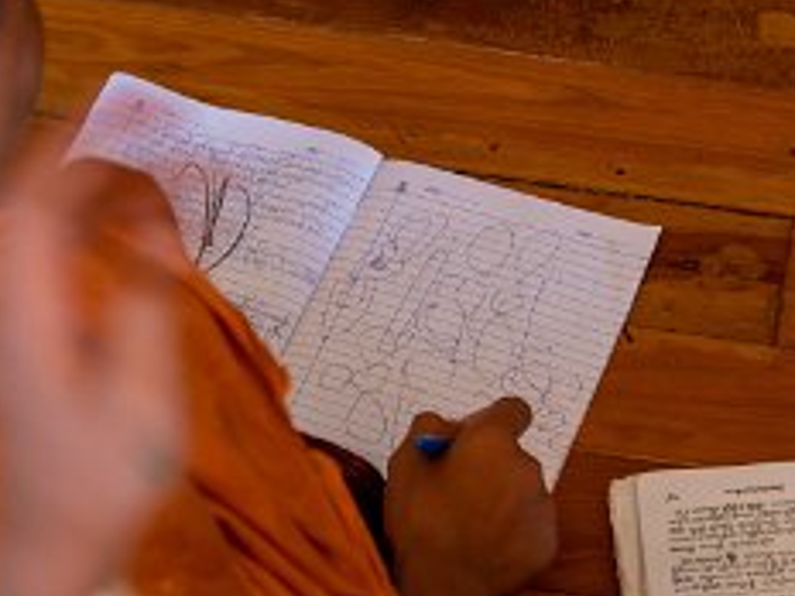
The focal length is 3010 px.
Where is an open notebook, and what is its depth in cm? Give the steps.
Location: (385, 268)
Edge pixels: (83, 131), (604, 364)
Size in pixels = sqrt((604 - 83)^2 + (364 - 131)^2) = 571 px
True size ≈ 32.0 cm
Depth = focal length * true size / size in pixels = 3010 * 32.0 / 571 = 168.7 cm
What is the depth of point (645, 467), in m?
1.619
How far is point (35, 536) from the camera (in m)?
1.064
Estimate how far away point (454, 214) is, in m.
1.717
